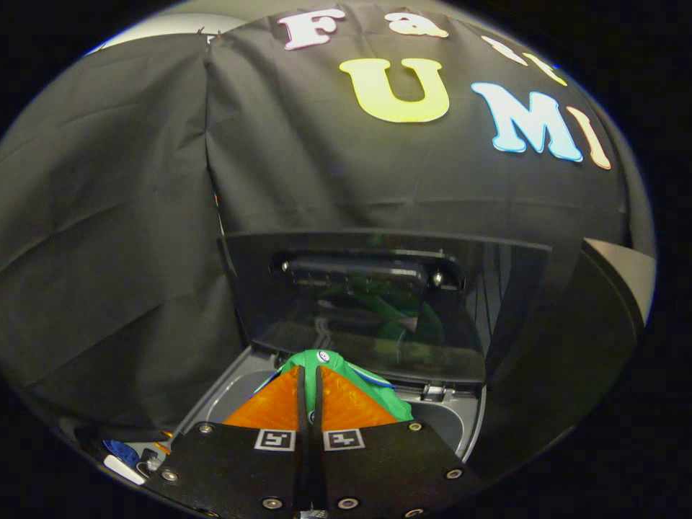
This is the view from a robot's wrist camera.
Operator: Please identify which of the point at (266, 405) and the point at (188, 246) is nearest the camera. Reply in plain English.
Robot: The point at (266, 405) is closer.
Operator: Could you estimate how far the point at (161, 254) is from the camera? A rough figure will do. Reply in plain English.
Robot: Its depth is about 50cm.
Operator: Where along the depth axis is the point at (411, 368), counting from the camera? A rough figure will do. Reply in plain English.
Robot: Around 28cm.
